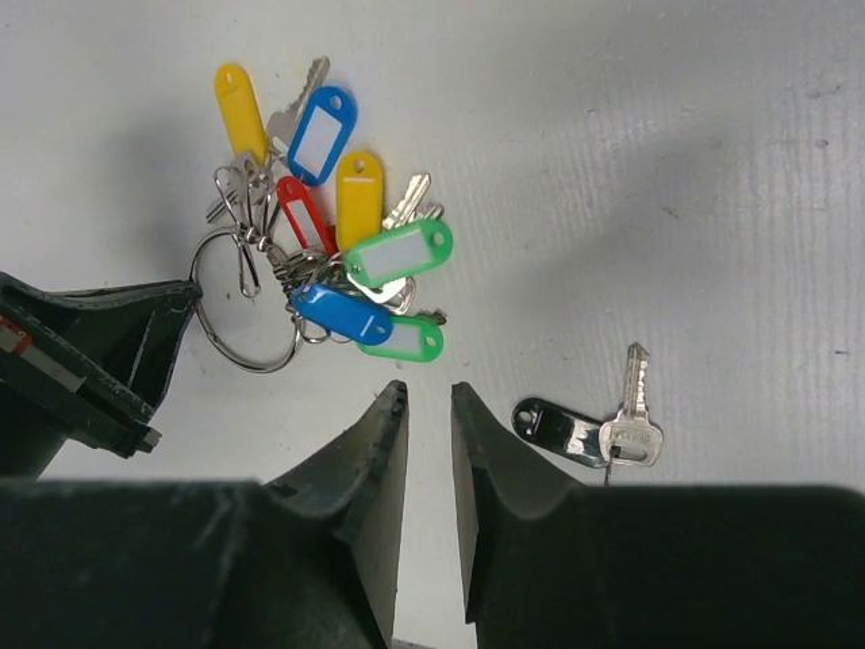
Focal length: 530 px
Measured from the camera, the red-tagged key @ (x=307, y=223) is 0.259 m away.
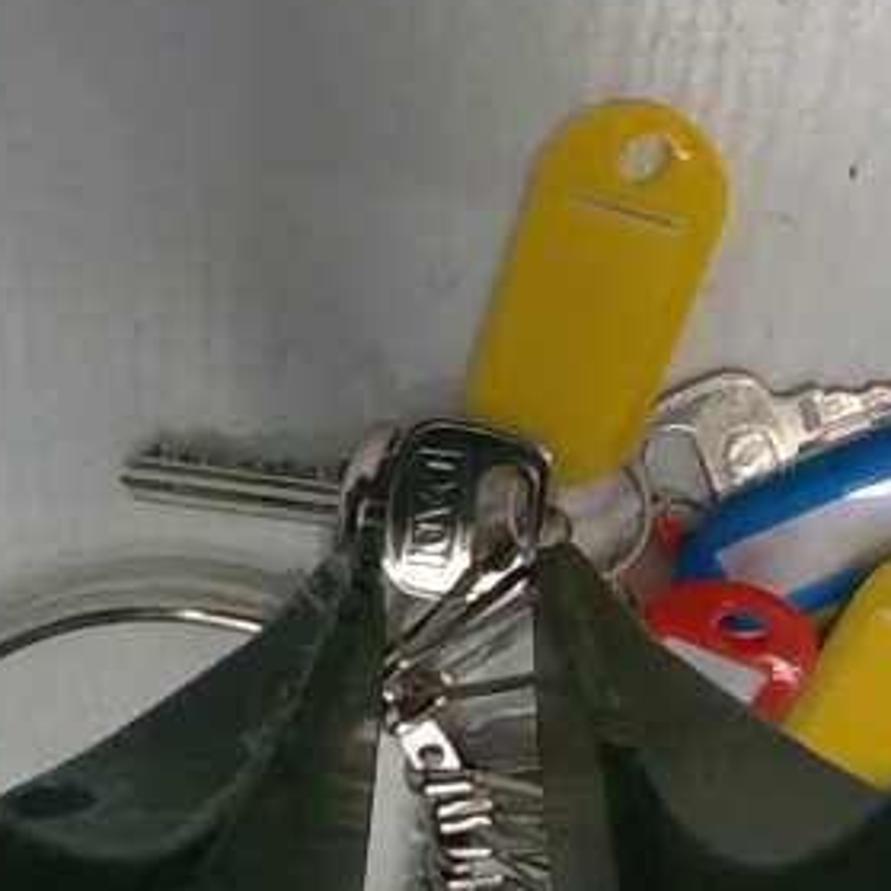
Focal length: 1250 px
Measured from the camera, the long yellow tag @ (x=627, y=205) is 0.143 m away.
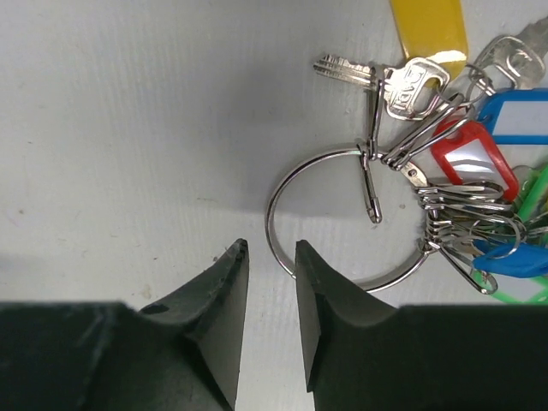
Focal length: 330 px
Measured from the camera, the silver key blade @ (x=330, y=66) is 0.136 m away.
